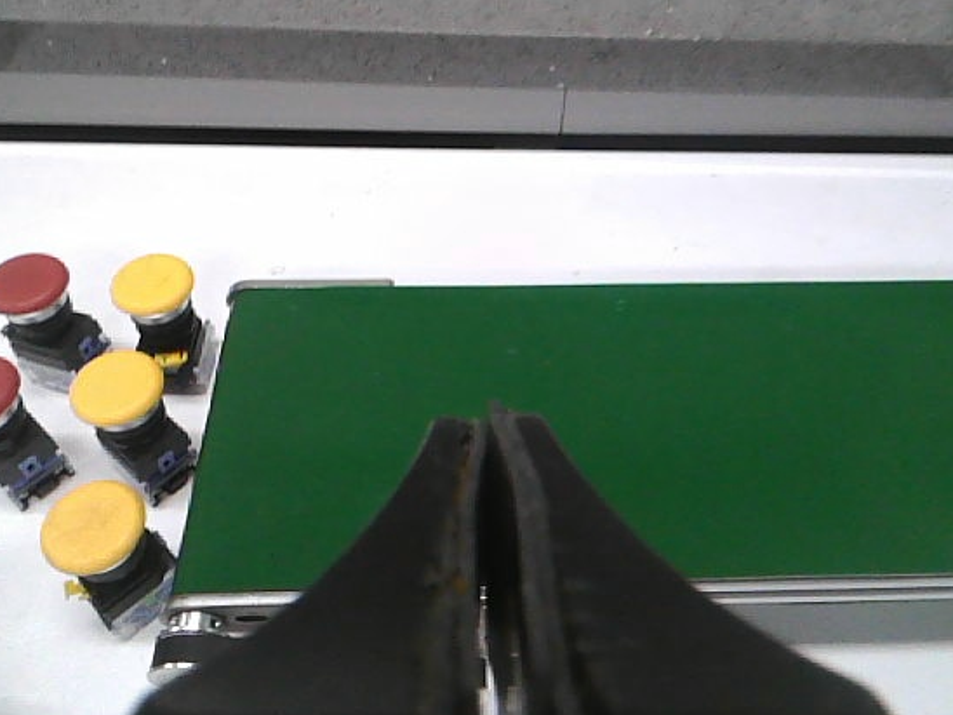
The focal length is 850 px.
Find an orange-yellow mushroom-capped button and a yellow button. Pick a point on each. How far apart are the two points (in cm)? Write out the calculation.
Orange-yellow mushroom-capped button: pixel (119, 387), depth ~ 36.8 cm
Yellow button: pixel (91, 533), depth ~ 32.7 cm
Gap across the image ~ 5.1 cm
Depth gap = 36.8 - 32.7 = 4.1 cm
Distance = sqrt(gap across the image**2 + depth gap**2) = sqrt(5.1**2 + 4.1**2) = 6.5 cm
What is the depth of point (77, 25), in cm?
52.5
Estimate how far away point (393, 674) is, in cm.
5.7
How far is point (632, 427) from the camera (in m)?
0.370
